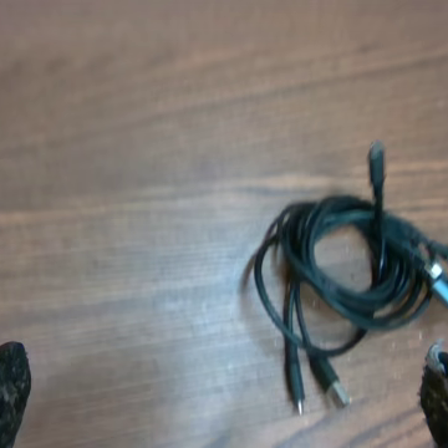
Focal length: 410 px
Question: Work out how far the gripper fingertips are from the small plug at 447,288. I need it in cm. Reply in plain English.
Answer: Estimated at 22.3cm.

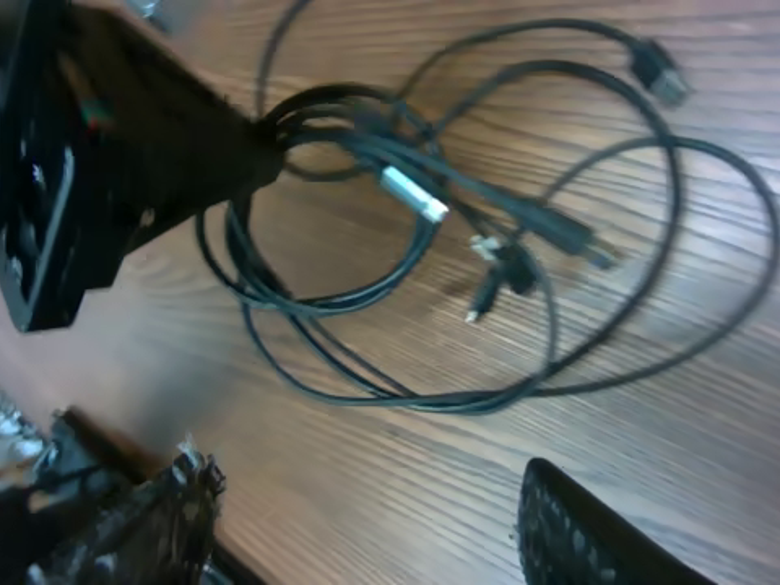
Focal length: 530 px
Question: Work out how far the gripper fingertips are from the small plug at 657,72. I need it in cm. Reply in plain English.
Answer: Estimated at 24.1cm.

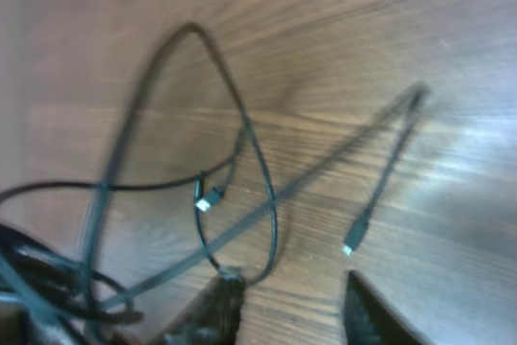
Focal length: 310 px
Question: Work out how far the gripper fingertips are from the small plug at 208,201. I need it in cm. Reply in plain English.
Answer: Estimated at 28.7cm.

